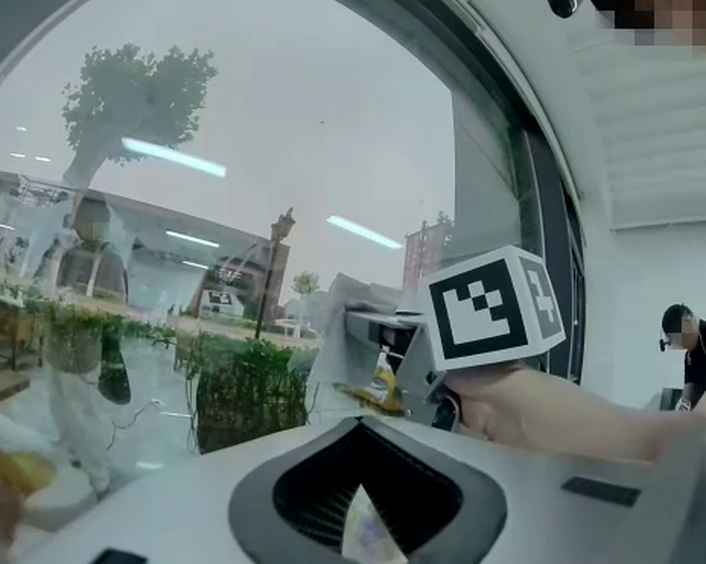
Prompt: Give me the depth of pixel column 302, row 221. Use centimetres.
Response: 54.1 centimetres

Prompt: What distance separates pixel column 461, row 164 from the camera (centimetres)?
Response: 90.3 centimetres

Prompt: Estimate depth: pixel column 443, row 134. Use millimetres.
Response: 856 millimetres

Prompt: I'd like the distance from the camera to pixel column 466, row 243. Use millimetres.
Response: 863 millimetres

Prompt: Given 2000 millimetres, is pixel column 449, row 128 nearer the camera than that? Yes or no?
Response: Yes

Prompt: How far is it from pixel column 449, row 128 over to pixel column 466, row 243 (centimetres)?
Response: 53.0 centimetres

